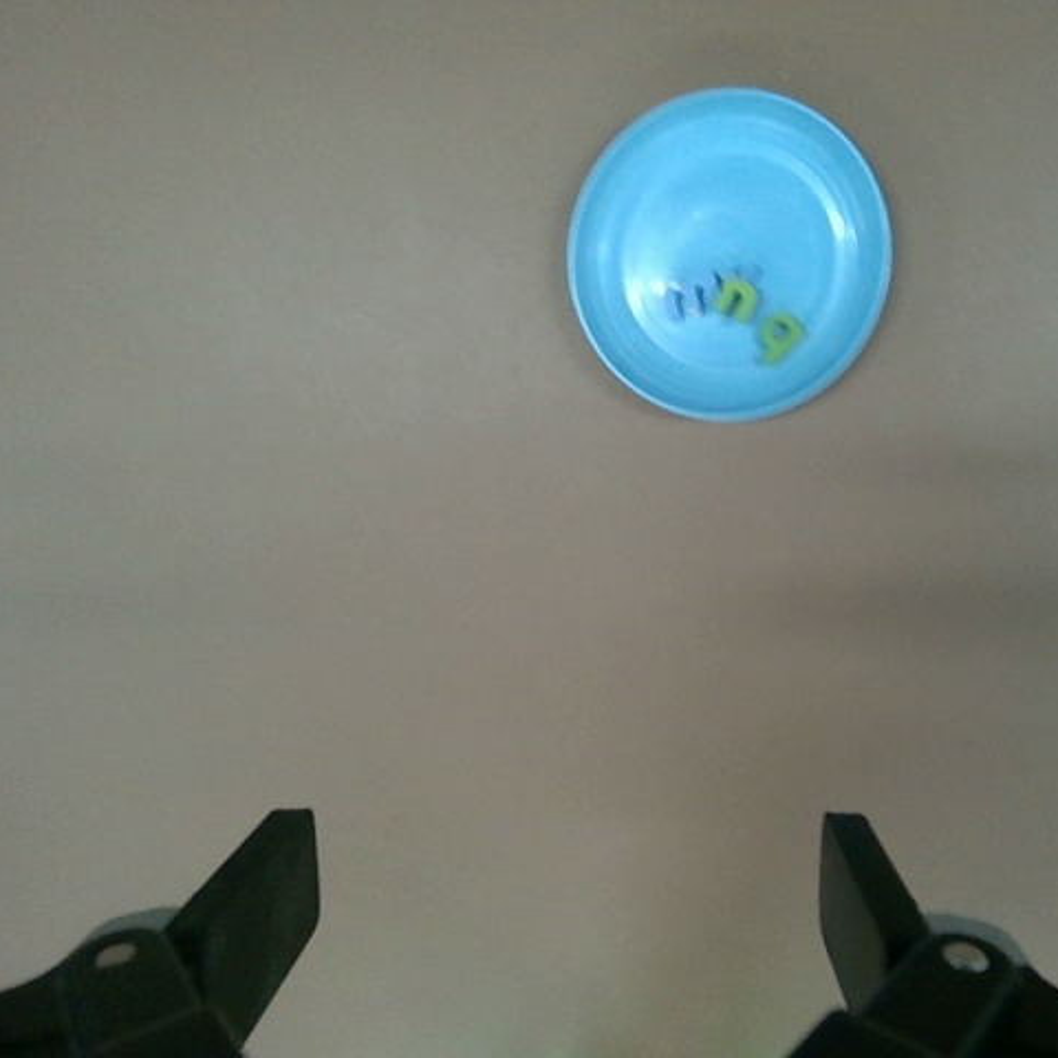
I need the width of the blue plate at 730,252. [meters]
Approx. 0.201 m
